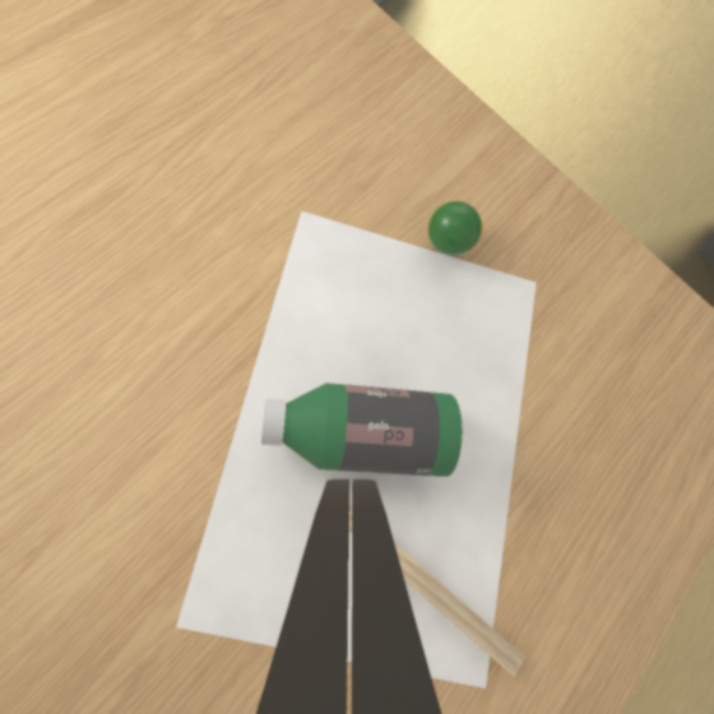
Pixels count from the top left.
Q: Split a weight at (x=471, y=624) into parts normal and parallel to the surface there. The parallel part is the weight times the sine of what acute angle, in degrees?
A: around 0 deg
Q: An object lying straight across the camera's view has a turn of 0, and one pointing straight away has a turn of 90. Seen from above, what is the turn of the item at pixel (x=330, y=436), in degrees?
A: around 3 deg
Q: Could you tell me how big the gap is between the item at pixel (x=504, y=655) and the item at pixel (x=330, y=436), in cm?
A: around 2.6 cm
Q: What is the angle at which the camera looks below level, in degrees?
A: around 72 deg
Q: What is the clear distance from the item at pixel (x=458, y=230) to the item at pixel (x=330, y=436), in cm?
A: around 11.6 cm
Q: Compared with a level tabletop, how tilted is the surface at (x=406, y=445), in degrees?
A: around 25 deg
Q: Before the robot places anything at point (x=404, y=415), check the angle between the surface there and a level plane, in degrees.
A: around 14 deg
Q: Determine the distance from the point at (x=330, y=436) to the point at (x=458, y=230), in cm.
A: around 18.7 cm
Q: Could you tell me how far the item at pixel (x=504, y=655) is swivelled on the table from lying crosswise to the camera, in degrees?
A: around 40 deg
